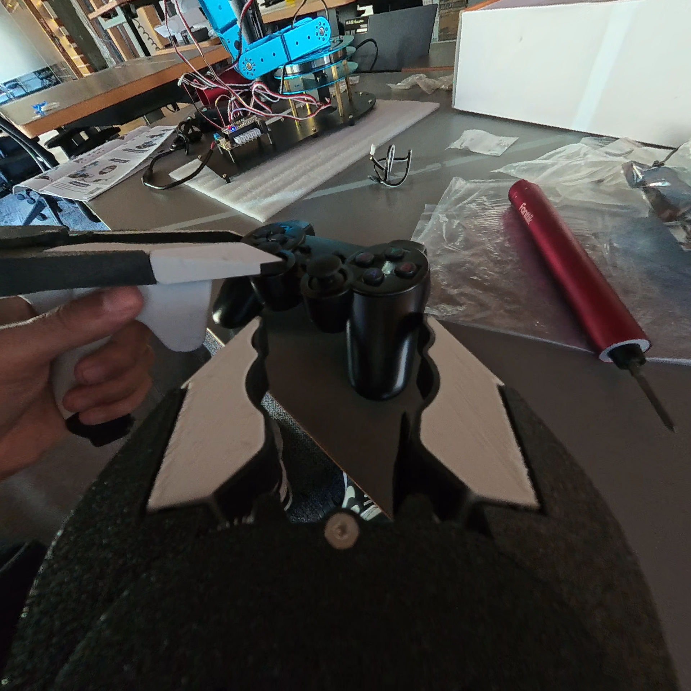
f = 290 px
Calculate the distance from point <431, 637> to the red screwdriver at <576, 280>. (Unit: cm)
18.7 centimetres.
Which is nearest the camera out of the red screwdriver at <576, 280> and point <352, 658>?
Point <352, 658>.
Please give distance of point <3, 503> from point <352, 658>. (Unit: cm)
41.8 centimetres.
please estimate depth for point <578, 203>
(Unit: cm)
21.6 centimetres.
the depth at point <673, 15>? (Unit: cm)
20.4 centimetres.
